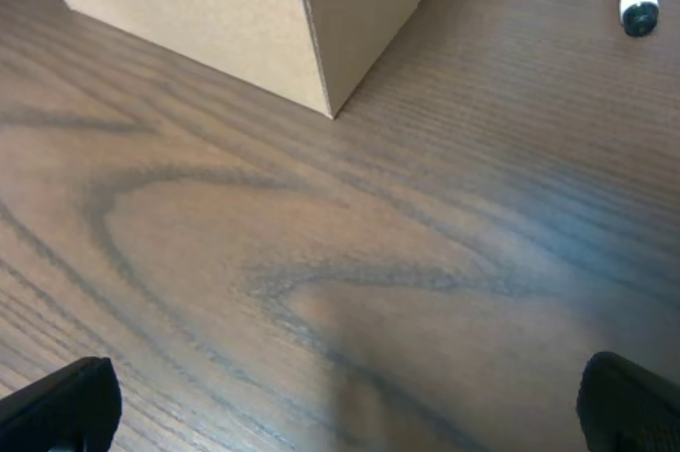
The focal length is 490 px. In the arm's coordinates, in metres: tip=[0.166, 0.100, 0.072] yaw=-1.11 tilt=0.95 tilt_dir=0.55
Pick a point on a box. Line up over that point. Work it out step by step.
Box: at (284, 11)
Going straight down, the gripper lands at: (373, 435)
Gap right in the image ≈ -0.028 m
Gap up in the image ≈ 0.146 m
Image right, in the arm's axes = (cos(yaw), sin(yaw)) = (cos(-1.11), sin(-1.11)) = (0.445, -0.896)
Image up, in the arm's axes = (-sin(yaw), cos(yaw)) = (0.896, 0.445)
Move = gap right · image right + gap up · image up = -0.028 · (0.445, -0.896) + 0.146 · (0.896, 0.445) = (0.118, 0.090) m
New position = tip + move = (0.166, 0.100) + (0.118, 0.090) = (0.284, 0.190) m
Length of the move = √(0.118² + 0.090²) = 0.148 m
Lined up to begin with (within 0.02 m)? 0.148 ≥ 0.02, so no
